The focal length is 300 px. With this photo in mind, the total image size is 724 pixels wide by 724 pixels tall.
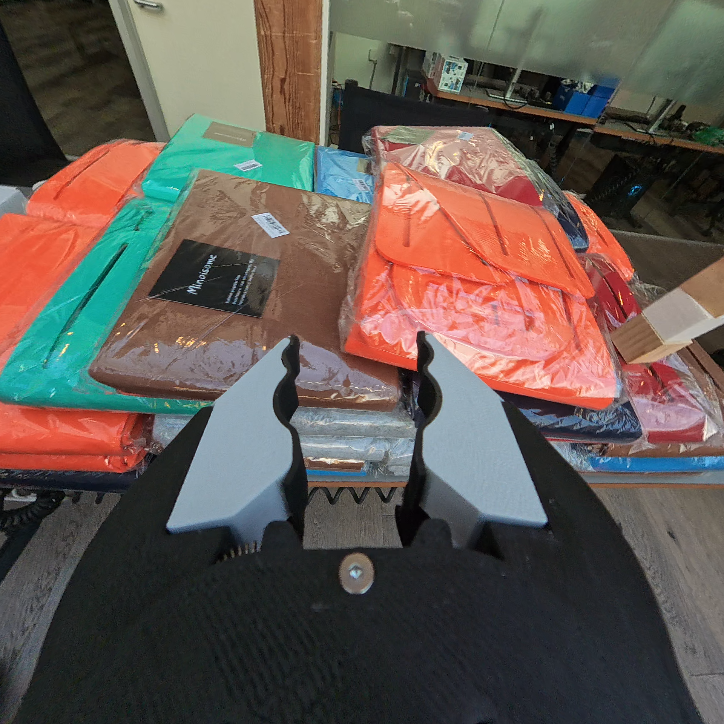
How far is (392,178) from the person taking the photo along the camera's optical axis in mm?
398

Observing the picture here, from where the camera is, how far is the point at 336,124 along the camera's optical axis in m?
2.541

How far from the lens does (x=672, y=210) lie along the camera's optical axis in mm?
3350

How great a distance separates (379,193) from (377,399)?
0.868 feet

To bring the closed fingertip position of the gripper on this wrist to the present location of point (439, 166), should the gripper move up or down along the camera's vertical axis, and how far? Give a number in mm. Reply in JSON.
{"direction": "up", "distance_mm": 350}

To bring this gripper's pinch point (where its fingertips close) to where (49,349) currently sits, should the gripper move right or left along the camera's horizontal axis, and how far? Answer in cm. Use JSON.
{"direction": "left", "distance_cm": 30.2}

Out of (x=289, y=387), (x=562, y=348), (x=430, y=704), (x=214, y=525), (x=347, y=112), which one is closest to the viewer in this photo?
(x=430, y=704)

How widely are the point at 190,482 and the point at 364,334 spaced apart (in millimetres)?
212

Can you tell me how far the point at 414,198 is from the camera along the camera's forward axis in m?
0.375

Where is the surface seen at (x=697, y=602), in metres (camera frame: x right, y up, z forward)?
(1.226, -0.880, 1.110)

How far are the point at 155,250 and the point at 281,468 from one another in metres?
0.355

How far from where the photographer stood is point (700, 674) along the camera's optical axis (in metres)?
0.988

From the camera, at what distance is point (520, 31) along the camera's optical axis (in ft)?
6.133

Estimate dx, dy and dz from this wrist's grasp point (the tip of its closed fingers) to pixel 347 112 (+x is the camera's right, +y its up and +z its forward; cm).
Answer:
(-4.3, 75.3, 77.8)

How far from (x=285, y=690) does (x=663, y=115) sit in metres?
3.636

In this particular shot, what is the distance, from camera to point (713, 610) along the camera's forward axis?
43.42 inches

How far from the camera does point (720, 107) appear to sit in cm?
216.7

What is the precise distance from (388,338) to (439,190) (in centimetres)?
25.4

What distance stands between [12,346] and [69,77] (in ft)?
15.891

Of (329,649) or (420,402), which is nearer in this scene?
(329,649)

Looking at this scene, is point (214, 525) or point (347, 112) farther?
point (347, 112)

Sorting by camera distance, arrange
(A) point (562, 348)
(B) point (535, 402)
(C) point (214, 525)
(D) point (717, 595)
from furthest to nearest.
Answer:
(D) point (717, 595) → (B) point (535, 402) → (A) point (562, 348) → (C) point (214, 525)

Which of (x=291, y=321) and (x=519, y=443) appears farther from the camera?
(x=291, y=321)

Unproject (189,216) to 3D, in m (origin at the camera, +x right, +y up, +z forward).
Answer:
(-0.205, 0.174, 0.362)

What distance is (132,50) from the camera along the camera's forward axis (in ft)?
5.895

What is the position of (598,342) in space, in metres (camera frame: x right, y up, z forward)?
(0.241, 0.019, 0.309)

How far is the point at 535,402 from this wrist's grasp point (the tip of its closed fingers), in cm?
25.4
